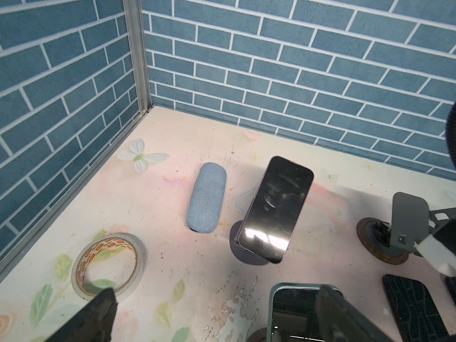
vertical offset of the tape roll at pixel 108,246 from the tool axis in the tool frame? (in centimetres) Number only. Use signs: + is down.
15.3
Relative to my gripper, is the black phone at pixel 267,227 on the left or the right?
right
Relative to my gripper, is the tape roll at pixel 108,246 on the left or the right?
left
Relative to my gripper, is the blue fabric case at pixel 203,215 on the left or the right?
left
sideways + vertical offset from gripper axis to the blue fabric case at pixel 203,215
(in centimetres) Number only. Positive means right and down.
(-1.6, 12.9)
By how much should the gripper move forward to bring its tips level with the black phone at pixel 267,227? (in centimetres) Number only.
18.1
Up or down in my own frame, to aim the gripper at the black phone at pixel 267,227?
down
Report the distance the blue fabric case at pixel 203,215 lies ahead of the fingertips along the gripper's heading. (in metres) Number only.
0.231
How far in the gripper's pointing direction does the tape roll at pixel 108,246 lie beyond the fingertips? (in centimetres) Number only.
19.1
